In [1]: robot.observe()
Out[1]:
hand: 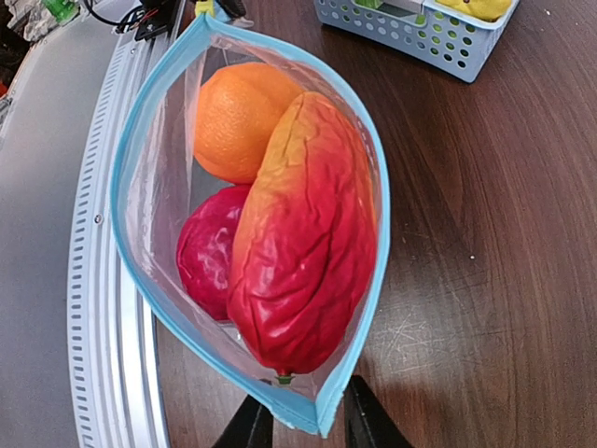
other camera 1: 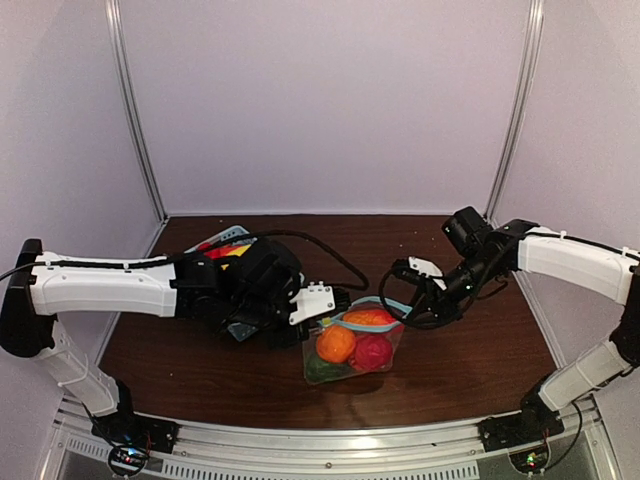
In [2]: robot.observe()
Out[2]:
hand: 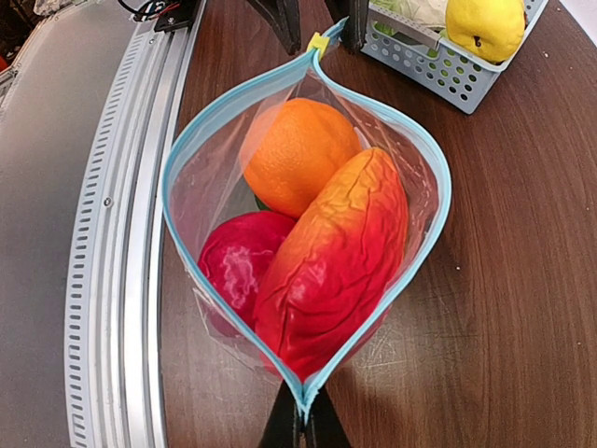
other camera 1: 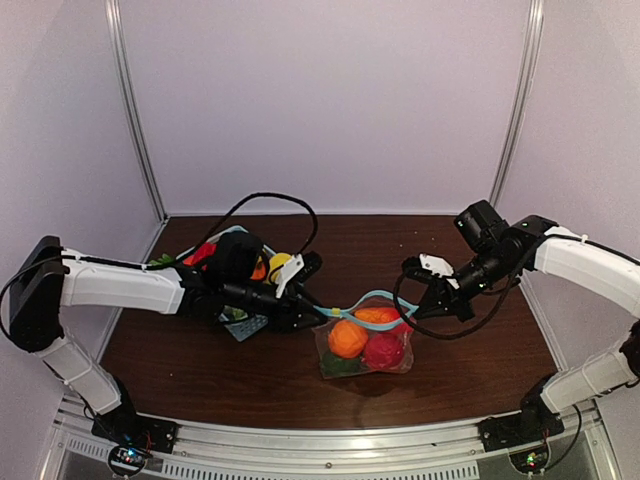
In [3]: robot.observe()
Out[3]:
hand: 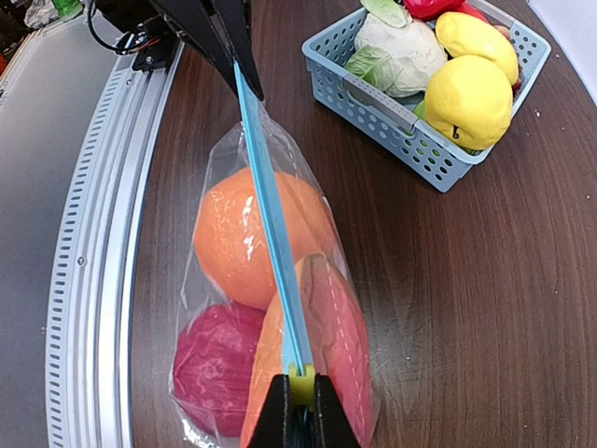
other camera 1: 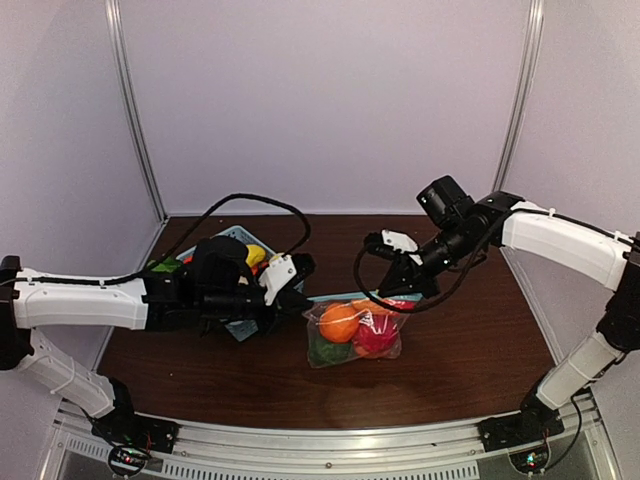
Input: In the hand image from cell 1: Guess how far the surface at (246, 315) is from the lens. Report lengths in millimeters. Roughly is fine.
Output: 91
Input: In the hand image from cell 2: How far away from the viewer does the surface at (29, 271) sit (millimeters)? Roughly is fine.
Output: 294
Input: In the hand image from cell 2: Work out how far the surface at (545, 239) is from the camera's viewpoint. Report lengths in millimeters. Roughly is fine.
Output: 252
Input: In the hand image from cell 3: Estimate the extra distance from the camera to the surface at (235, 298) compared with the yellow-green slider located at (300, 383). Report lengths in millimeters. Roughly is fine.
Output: 62
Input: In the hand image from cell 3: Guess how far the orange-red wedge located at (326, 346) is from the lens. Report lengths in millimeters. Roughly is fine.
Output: 103
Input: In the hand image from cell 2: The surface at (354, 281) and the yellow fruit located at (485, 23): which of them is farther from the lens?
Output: yellow fruit located at (485, 23)
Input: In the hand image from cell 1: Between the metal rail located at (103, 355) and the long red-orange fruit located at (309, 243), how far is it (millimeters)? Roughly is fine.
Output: 285
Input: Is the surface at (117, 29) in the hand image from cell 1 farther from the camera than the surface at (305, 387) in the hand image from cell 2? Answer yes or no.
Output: yes
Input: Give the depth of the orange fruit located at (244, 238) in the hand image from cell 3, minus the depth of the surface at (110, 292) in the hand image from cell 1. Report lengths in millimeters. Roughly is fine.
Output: -130
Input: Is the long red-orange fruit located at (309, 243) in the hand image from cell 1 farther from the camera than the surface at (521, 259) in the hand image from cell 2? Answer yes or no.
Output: no
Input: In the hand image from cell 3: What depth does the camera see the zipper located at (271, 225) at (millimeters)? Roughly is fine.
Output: 102
